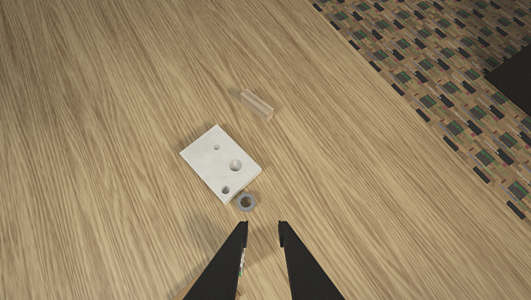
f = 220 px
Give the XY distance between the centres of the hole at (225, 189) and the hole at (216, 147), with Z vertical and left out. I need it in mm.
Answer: 89 mm
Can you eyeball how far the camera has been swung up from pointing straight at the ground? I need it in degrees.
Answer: 22 degrees
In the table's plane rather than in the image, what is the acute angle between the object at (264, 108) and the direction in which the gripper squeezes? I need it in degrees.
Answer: 41 degrees
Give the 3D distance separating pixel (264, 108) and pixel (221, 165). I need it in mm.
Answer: 150 mm
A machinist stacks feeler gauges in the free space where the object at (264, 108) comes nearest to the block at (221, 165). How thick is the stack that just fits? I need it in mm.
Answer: 84 mm
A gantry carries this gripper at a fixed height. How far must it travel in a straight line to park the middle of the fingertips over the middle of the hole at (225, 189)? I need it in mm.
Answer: 98 mm
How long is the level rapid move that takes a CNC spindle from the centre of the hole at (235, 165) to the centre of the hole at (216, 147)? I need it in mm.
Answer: 54 mm
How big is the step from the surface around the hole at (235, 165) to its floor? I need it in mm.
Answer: 11 mm
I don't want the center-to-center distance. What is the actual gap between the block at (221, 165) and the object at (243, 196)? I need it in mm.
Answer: 9 mm
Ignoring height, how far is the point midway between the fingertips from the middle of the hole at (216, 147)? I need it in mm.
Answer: 183 mm
